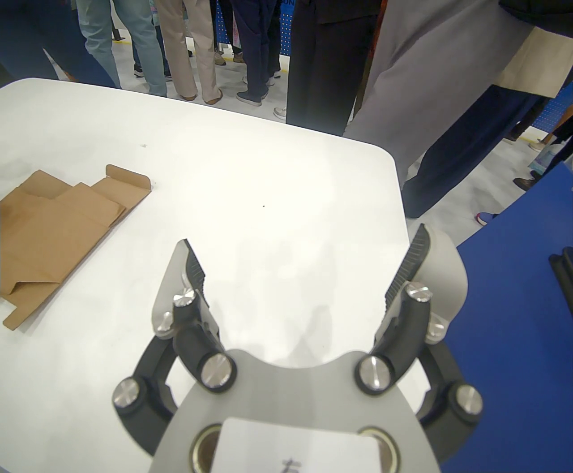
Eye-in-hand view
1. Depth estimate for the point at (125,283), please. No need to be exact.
9 inches
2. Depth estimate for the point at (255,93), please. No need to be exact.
71 inches
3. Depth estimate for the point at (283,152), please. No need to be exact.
17 inches
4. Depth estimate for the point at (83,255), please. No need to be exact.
9 inches
